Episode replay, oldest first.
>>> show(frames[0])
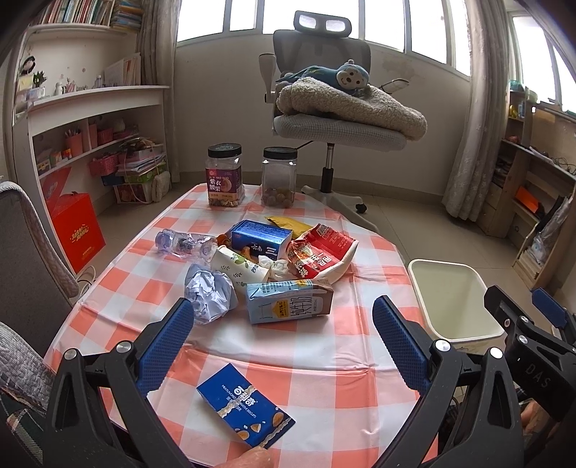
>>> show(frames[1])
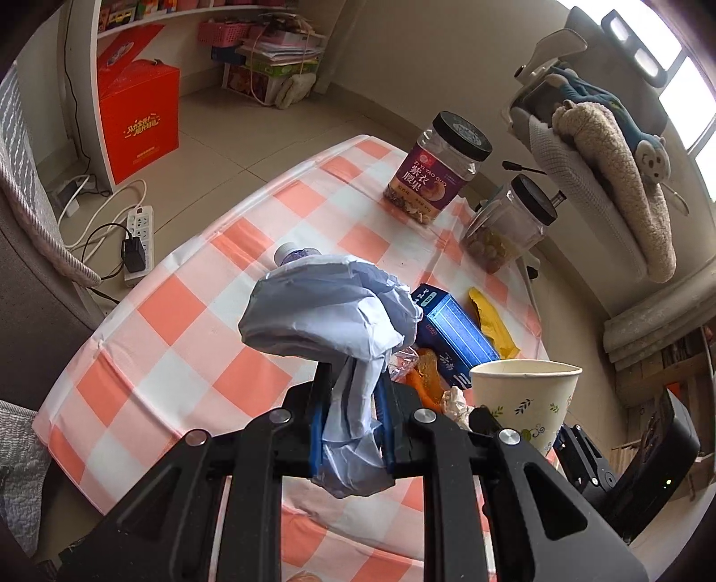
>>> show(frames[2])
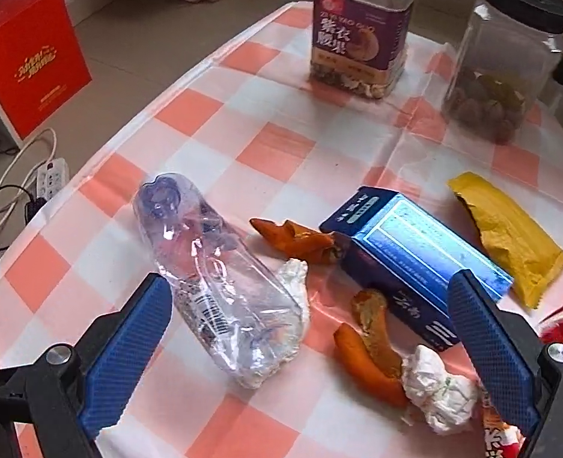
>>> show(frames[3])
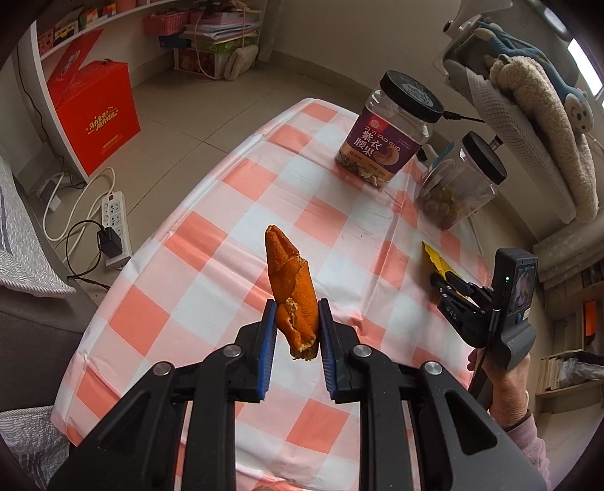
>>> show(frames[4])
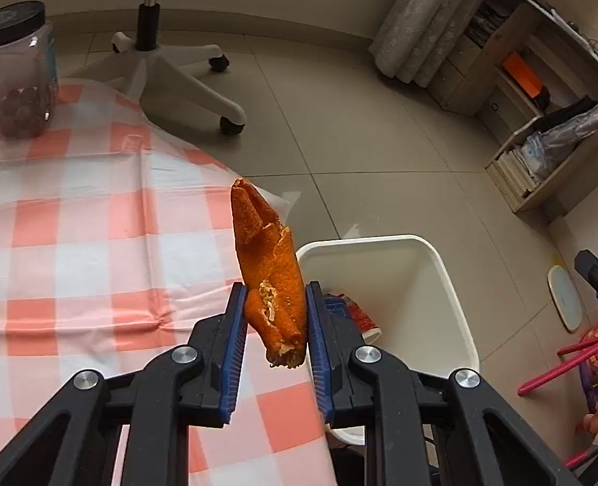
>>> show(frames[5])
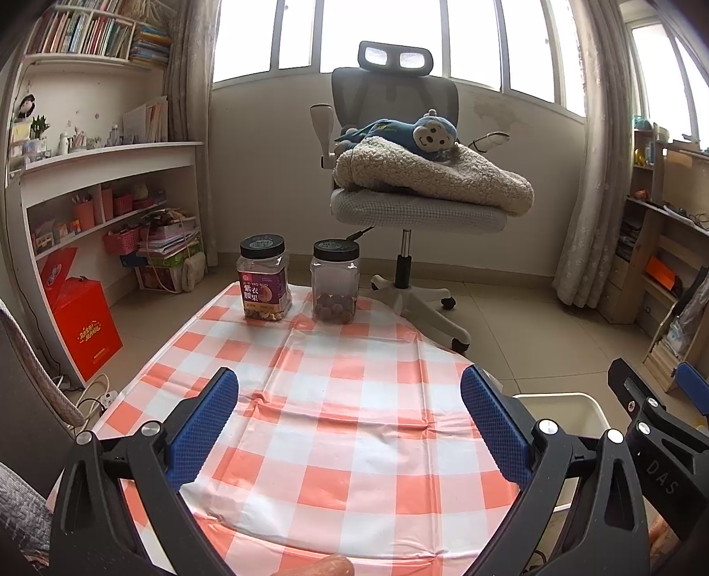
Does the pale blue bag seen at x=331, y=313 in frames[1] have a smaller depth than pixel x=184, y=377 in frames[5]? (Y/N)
Y
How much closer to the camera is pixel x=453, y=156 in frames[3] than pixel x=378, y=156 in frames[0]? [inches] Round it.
42 inches
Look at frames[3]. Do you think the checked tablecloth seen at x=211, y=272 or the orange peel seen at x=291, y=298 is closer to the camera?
The orange peel
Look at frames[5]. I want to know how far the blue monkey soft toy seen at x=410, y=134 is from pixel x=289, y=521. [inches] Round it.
32 inches
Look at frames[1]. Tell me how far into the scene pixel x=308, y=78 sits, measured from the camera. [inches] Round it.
35 inches
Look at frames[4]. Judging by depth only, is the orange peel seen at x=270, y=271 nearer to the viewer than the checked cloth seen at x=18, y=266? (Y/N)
Y
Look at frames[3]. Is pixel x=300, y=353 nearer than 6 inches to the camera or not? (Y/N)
Y
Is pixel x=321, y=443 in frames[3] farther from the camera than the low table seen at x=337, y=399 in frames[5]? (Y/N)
N
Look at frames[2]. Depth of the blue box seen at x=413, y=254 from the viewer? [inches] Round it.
9 inches
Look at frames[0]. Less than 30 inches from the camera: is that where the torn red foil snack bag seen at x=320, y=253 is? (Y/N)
Y
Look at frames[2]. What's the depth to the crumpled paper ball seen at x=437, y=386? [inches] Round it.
8 inches
